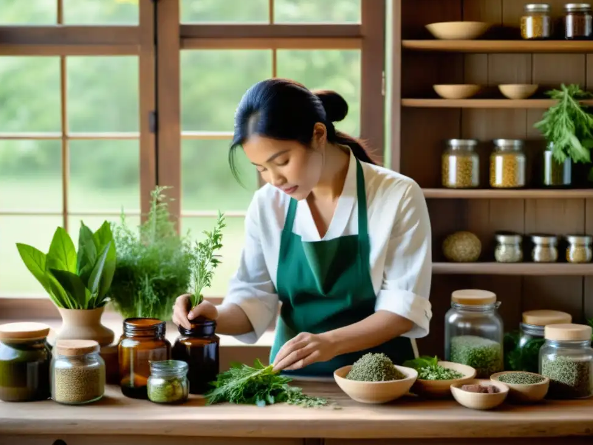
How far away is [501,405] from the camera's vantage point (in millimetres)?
2160

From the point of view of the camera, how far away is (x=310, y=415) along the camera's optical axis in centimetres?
206

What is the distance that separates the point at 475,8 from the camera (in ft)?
10.7

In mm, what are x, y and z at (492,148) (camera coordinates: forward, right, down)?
(3321, 813, -306)

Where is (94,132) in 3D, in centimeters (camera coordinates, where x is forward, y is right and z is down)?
(354, -89, -40)

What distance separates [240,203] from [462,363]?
4.84ft

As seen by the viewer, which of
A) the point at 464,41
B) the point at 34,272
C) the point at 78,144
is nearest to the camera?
the point at 34,272

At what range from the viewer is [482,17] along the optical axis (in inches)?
128

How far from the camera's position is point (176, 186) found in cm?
348

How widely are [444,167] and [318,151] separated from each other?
1.03m

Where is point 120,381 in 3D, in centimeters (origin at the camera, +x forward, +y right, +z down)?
(230, -50, 46)

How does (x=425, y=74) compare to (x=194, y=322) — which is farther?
(x=425, y=74)

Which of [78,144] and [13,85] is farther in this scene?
[78,144]

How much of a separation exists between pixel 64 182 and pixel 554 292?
2.16m

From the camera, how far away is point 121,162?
4.19m

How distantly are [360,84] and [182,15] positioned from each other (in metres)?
0.83

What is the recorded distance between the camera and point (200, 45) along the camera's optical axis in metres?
3.41

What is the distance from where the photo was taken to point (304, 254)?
2.49 metres

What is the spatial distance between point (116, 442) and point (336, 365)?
28.0 inches

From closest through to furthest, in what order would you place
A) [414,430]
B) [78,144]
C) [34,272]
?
[414,430] < [34,272] < [78,144]

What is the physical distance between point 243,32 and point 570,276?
1.72 m

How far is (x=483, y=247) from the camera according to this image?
3360 millimetres
